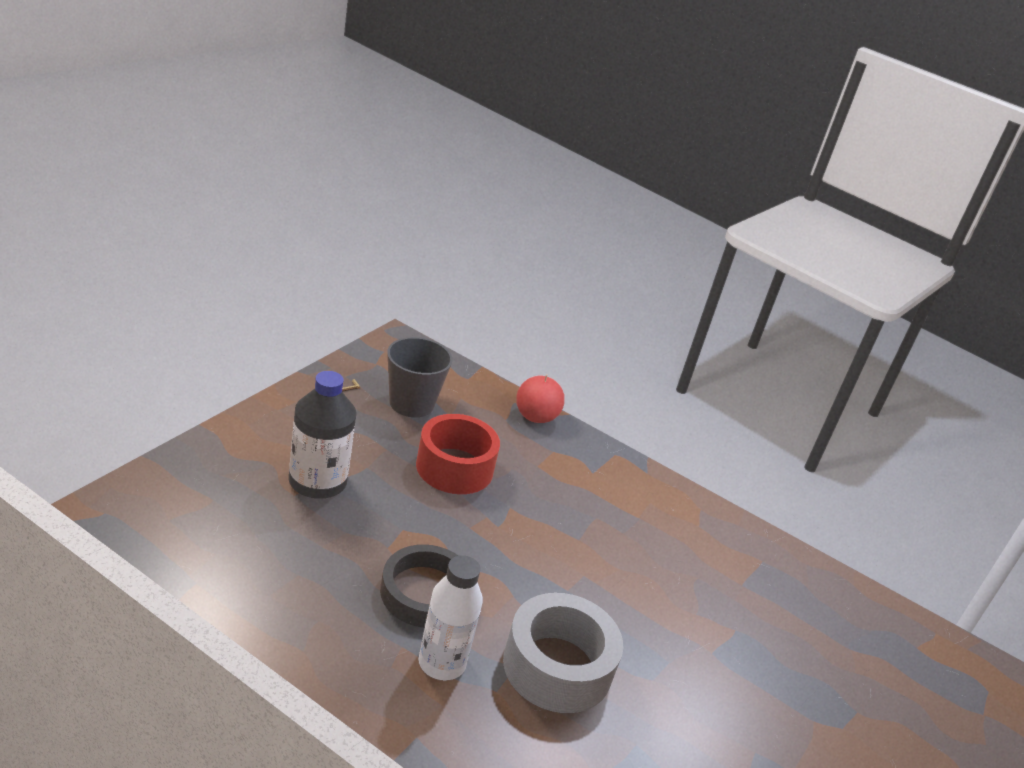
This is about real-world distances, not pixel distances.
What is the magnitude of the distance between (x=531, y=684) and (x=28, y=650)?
0.449m

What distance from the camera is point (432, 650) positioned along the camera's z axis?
1.001m

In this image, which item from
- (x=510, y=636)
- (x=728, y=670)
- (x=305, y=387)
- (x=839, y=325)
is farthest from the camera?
(x=839, y=325)

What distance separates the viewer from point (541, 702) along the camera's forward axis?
101.1 cm

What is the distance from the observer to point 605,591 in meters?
1.162

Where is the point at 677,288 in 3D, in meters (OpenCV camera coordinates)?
(0.500, -0.289, 3.150)

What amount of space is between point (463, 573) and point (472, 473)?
0.931ft

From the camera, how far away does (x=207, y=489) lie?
117.2cm

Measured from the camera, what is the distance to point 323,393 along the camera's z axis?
1.134 m

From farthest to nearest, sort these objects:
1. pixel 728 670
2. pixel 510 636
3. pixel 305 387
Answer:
pixel 305 387 > pixel 728 670 > pixel 510 636

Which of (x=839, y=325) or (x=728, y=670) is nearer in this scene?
(x=728, y=670)

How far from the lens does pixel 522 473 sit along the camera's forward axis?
1.304 meters

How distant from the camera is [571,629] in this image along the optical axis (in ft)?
3.547

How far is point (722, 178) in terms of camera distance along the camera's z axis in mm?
3528

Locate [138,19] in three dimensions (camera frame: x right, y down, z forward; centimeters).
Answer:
(-133.0, -129.8, 370.9)

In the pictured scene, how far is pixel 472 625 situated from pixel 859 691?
0.439 m

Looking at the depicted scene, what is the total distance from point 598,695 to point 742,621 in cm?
23.0

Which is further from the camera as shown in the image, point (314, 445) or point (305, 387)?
point (305, 387)

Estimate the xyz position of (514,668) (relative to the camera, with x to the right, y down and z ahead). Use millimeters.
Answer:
(2, 279, 1020)

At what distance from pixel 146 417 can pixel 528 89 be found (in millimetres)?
2263

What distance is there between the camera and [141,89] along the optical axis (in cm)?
359.2

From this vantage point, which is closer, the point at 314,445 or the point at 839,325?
the point at 314,445

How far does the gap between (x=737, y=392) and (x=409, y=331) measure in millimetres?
1422
